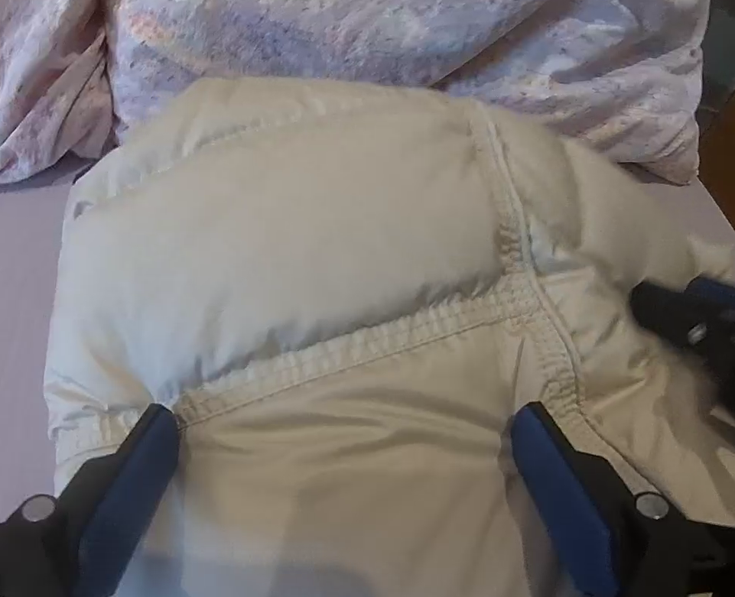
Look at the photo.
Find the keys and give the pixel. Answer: not in the image
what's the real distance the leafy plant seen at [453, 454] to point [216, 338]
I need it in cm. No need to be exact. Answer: no leafy plant visible
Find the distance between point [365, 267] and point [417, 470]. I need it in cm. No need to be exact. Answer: roughly 6 cm
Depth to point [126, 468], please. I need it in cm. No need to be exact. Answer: roughly 9 cm
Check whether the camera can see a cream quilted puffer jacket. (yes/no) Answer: yes
